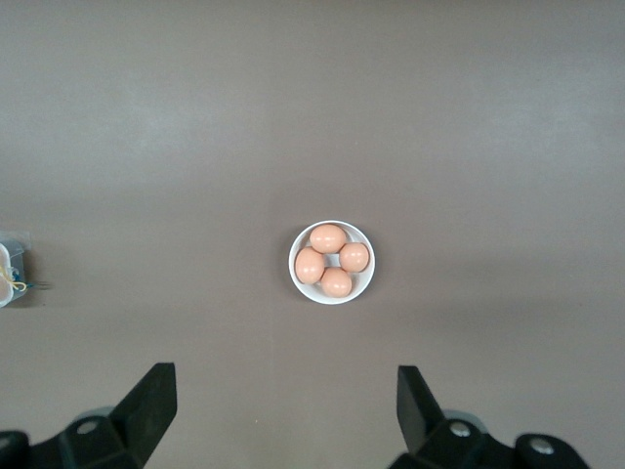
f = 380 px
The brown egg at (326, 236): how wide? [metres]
About 0.049 metres.
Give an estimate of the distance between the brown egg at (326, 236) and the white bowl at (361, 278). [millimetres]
It comes to 81 millimetres.
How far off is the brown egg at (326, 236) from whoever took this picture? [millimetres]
I'd estimate 517 millimetres.
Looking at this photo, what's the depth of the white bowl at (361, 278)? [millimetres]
It's about 538 millimetres away.
